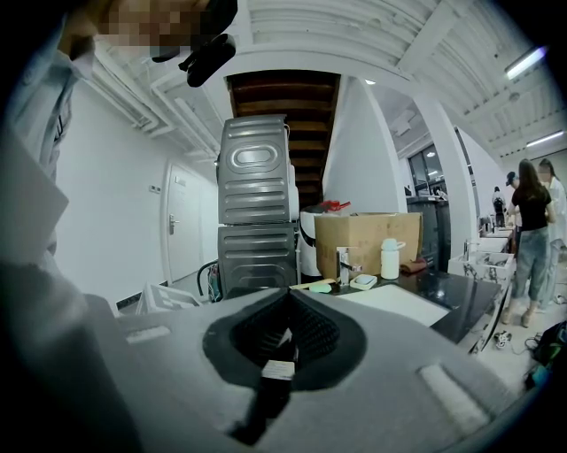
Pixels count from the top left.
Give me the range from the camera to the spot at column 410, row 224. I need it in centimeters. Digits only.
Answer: 59
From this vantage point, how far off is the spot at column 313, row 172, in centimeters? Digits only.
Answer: 208
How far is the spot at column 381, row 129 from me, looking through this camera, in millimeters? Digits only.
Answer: 827
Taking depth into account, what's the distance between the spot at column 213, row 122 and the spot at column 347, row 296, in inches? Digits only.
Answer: 104
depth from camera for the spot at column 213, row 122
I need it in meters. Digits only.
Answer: 1.64
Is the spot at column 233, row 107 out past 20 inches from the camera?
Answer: Yes
